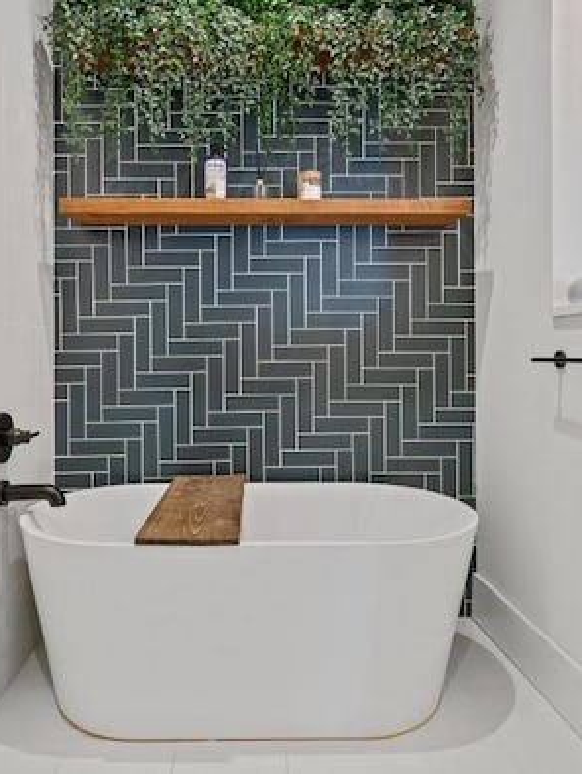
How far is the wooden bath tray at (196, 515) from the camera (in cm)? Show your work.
Endpoints: (135, 534), (240, 534)
True span ≈ 29.5 cm
Apparent span = 240 - 135 = 105 px
Focal length ≈ 710 px
Depth = focal length × true span / apparent span = 710 × 29.5 / 105 = 199.5 cm
